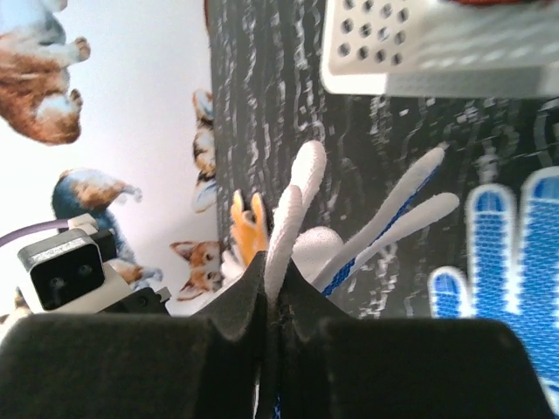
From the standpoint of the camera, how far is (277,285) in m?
0.103

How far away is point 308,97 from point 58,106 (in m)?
0.565

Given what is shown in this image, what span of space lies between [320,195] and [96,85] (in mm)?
593

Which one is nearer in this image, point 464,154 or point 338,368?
point 338,368

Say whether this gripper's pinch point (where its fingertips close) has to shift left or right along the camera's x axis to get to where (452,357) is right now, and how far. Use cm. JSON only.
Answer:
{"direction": "right", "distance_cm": 1.8}

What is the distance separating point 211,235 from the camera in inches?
33.65

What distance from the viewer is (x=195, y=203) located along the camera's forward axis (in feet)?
2.731

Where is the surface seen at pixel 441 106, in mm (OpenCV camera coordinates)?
(119, -79, 251)

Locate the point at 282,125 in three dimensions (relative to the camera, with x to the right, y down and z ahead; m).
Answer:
(0.003, -0.122, 0.476)

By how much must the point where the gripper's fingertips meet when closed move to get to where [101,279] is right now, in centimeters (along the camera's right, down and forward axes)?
(-12.5, 2.8, 9.4)

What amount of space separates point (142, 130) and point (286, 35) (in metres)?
0.451

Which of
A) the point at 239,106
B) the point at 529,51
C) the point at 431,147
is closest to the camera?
the point at 529,51

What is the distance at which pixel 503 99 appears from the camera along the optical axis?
211 mm

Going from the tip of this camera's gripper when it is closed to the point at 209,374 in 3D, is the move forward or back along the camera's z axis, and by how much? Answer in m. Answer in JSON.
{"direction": "back", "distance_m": 0.115}

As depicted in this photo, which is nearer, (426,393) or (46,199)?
(426,393)

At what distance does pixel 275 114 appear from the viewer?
0.493 meters

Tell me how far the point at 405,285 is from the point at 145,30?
77.4cm

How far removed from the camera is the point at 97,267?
9.32 inches

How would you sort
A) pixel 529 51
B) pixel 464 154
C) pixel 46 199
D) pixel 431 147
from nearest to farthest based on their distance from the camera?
1. pixel 529 51
2. pixel 464 154
3. pixel 431 147
4. pixel 46 199

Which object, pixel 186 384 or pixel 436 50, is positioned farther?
pixel 436 50

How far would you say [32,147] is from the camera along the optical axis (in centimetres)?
67.3

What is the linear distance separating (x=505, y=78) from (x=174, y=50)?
2.483 feet

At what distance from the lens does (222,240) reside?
0.776 meters

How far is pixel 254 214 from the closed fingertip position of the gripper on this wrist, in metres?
0.434

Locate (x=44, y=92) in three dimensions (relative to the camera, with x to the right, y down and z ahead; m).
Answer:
(-0.472, -0.241, 0.677)

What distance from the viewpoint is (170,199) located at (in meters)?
0.805

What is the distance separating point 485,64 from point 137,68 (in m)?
0.734
